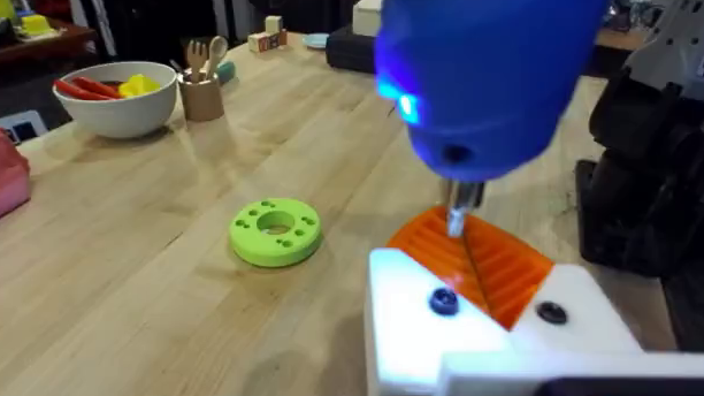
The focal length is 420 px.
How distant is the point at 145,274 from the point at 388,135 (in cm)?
37.4

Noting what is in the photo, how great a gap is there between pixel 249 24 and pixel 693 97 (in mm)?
2732

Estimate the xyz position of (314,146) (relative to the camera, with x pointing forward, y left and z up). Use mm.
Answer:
(583, 52, 71)

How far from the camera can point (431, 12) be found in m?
0.077

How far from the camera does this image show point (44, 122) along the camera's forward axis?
1.396 meters

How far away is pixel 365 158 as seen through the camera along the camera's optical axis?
561mm

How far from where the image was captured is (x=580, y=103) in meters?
0.737

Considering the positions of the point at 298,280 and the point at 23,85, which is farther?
the point at 23,85

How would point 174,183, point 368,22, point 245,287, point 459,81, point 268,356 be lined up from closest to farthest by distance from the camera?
point 459,81, point 268,356, point 245,287, point 174,183, point 368,22

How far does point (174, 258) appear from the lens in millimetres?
396

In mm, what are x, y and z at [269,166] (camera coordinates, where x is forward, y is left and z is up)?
(537, 106, 41)

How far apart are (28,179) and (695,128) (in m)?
0.658

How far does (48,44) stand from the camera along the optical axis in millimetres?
1289

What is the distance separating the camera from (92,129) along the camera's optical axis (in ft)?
1.799

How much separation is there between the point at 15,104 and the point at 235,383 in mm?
1631

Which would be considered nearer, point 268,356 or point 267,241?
point 268,356

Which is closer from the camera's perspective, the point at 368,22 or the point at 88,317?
the point at 88,317

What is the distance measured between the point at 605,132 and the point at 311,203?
11.82 inches

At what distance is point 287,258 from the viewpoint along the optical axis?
0.383 m

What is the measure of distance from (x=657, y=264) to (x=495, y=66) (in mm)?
412

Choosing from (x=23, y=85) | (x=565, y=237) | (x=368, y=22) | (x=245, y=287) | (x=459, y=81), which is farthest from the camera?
(x=23, y=85)

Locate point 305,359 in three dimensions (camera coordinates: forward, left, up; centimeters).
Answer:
(31.5, 3.5, -12.2)

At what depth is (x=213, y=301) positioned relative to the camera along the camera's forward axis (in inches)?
14.05
